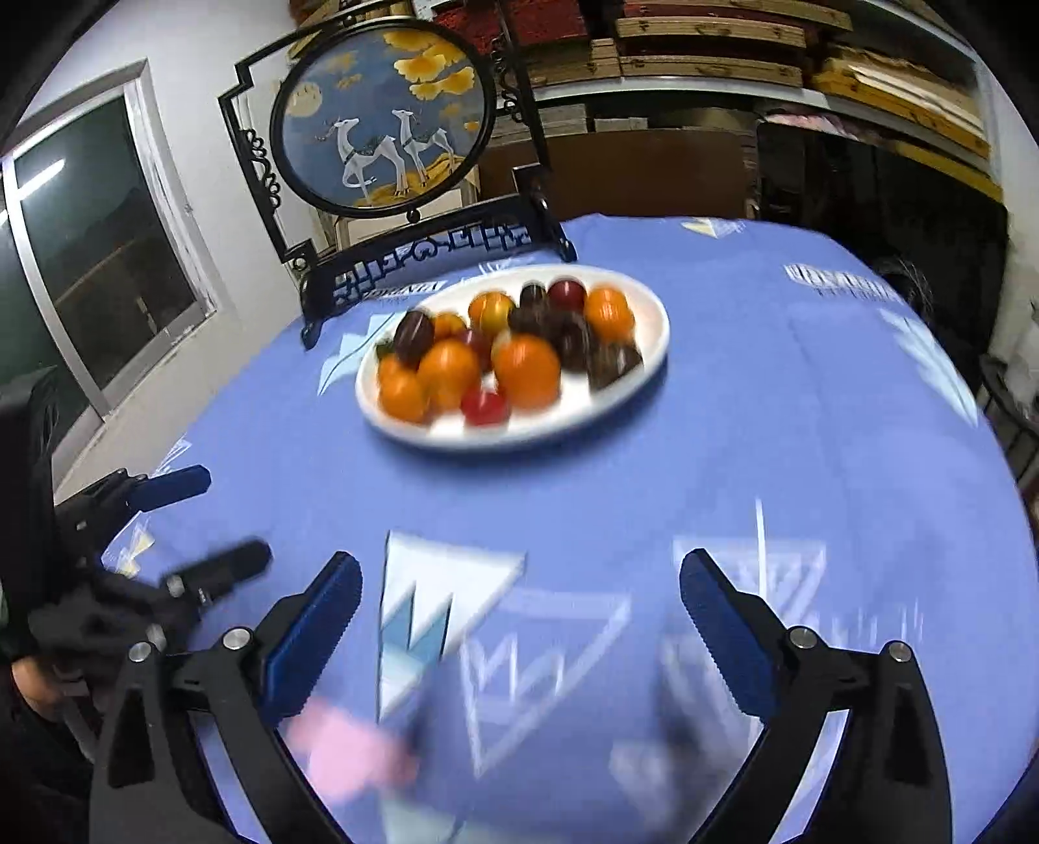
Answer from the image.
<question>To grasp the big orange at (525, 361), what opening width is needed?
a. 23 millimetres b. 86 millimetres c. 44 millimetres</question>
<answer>c.</answer>
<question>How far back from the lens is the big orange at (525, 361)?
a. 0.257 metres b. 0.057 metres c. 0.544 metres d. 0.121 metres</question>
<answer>a.</answer>
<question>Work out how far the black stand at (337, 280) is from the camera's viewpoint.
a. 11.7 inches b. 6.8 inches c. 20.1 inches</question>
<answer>c.</answer>
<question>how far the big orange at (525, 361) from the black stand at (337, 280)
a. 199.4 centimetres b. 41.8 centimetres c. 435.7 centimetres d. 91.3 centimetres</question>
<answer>b.</answer>
